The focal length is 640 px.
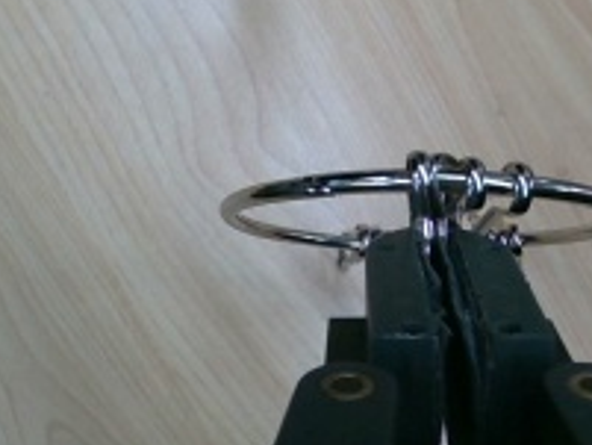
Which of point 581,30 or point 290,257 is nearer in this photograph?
point 290,257

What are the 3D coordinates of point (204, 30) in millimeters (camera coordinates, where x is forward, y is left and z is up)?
(262, 35, 76)

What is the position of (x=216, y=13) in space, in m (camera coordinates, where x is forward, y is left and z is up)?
(0.263, 0.031, 0.083)

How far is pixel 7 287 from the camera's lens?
239mm

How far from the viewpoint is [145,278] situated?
0.244m

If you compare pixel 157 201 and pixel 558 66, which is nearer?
pixel 157 201

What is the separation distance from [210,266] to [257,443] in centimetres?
6.8

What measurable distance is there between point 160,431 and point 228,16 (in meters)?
0.162

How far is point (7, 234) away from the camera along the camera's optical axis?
24.2cm

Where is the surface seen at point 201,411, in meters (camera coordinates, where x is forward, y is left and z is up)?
(0.238, 0.034, -0.069)

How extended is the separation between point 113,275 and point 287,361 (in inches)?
2.80

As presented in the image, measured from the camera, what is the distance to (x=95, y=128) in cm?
25.2

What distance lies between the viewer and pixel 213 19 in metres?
0.263

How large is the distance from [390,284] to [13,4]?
0.734 feet

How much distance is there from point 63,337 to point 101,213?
46 millimetres

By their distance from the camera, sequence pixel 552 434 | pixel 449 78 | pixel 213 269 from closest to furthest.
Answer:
pixel 552 434 < pixel 213 269 < pixel 449 78

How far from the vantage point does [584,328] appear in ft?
0.837

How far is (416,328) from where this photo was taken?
80 mm

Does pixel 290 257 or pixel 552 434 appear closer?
pixel 552 434

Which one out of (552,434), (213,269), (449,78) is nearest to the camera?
(552,434)

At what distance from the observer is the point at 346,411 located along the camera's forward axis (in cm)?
6.8

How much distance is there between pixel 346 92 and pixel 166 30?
0.074 meters

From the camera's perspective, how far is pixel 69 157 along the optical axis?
0.816 ft
